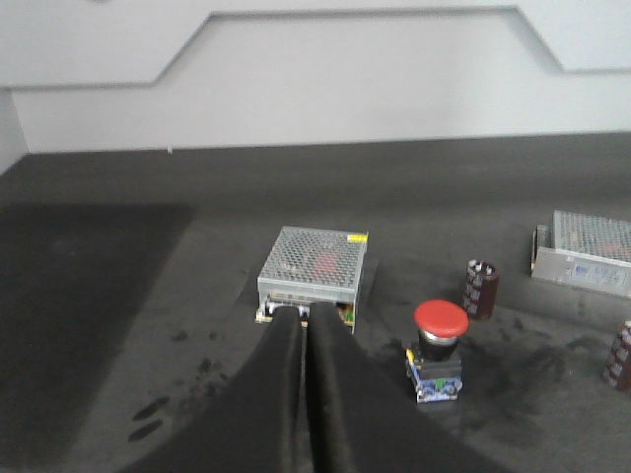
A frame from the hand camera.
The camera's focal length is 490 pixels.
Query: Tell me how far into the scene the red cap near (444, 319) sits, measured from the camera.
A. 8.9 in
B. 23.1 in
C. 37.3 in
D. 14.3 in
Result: D.
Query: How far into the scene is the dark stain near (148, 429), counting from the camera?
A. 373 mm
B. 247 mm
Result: A.
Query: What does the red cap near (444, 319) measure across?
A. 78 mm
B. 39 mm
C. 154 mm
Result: B.
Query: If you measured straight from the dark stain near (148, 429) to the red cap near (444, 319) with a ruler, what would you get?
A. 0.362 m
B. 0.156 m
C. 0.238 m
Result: C.
